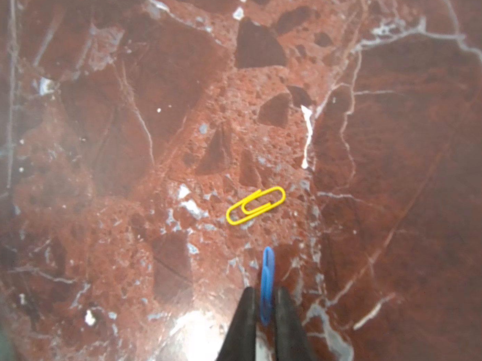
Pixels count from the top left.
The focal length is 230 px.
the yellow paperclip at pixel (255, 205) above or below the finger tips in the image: above
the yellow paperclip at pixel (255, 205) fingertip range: 3.5 cm
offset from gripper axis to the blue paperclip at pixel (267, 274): right 0.1 cm / up 0.4 cm
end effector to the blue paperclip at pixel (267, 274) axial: 0.7 cm
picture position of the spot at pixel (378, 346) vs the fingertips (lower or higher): lower
